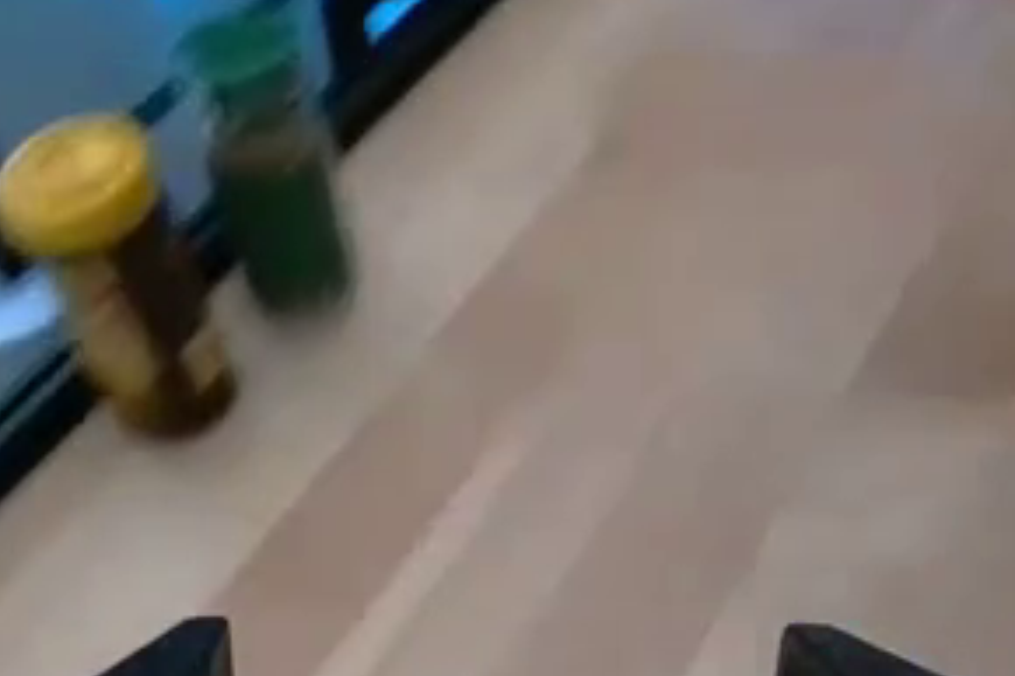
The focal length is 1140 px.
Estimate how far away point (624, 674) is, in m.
0.33
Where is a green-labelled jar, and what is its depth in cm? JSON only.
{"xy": [281, 225], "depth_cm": 41.5}
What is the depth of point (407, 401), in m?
0.41
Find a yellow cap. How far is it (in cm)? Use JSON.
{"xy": [71, 187], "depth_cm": 34.5}
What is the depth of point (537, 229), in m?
0.46
